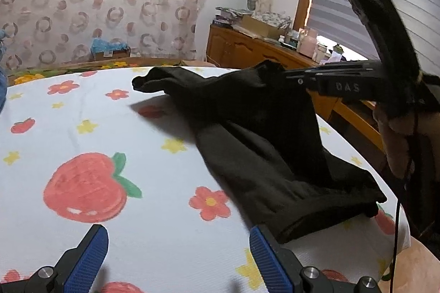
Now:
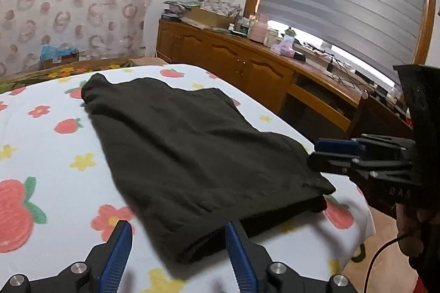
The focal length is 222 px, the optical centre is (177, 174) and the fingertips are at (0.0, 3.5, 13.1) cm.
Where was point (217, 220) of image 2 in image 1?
[307, 208]
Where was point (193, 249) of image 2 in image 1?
[290, 230]
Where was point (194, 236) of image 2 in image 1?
[289, 219]
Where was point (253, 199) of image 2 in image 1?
[331, 194]
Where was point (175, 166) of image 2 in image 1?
[261, 160]
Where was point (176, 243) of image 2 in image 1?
[276, 223]
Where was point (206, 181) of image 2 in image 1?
[288, 176]
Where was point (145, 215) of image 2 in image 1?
[245, 197]
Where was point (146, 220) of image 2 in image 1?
[244, 202]
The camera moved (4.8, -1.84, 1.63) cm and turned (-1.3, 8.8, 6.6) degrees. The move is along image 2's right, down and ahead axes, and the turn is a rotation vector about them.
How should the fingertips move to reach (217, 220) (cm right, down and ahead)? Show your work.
In image 1: (307, 208)
Lens distortion: too large to triangulate
Estimated depth ≈ 13.4 cm
Right of the camera ≈ 2.5 cm
Down from the camera ≈ 2.9 cm
Offset = (right, down, depth) − fingertips = (2.5, 2.9, 13.4) − (0.0, 3.5, 13.1) = (2.5, -0.6, 0.3) cm
If I closed now, would that point be between the fingertips? maybe
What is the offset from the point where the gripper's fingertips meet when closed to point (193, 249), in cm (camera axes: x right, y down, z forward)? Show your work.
In image 1: (290, 230)
Lens distortion: too large to triangulate
Estimated depth ≈ 12.7 cm
Right of the camera ≈ 1.0 cm
Down from the camera ≈ 4.5 cm
Offset = (right, down, depth) − fingertips = (1.0, 4.5, 12.7) − (0.0, 3.5, 13.1) = (1.0, 1.0, -0.4) cm
If I closed now, would that point be between the fingertips? yes
